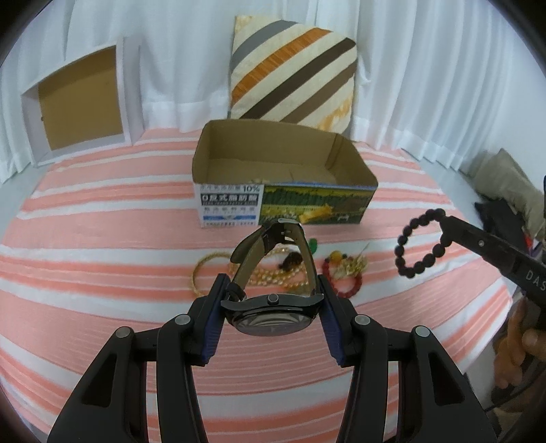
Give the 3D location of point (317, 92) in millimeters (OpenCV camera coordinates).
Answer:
(132, -377, 498)

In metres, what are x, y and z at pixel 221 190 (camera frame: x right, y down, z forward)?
(-0.062, -0.044, 0.258)

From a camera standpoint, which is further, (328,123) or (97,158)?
(328,123)

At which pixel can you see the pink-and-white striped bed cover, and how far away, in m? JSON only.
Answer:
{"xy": [102, 259], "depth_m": 0.229}

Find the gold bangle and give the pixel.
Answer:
(205, 274)

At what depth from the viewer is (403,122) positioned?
2.059ft

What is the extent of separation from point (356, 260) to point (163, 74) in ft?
2.170

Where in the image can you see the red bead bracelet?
[345, 281]

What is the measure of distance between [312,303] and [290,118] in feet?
1.834

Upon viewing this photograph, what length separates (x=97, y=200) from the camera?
30.5 cm

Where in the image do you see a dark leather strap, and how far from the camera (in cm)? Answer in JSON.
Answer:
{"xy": [307, 262], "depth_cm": 11.8}

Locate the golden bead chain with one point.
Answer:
(273, 278)

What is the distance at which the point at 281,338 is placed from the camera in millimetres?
207

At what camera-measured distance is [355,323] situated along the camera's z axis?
75 mm

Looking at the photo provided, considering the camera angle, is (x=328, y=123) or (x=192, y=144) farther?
(x=328, y=123)

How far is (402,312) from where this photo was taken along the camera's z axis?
0.241 m

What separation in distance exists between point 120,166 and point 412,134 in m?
1.040

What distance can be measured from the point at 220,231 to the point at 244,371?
7.61 inches

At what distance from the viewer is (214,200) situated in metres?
0.268

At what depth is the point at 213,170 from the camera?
40.0 cm

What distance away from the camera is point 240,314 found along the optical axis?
0.088 metres

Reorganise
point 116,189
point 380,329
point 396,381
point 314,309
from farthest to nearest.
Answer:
point 116,189 > point 396,381 > point 314,309 > point 380,329
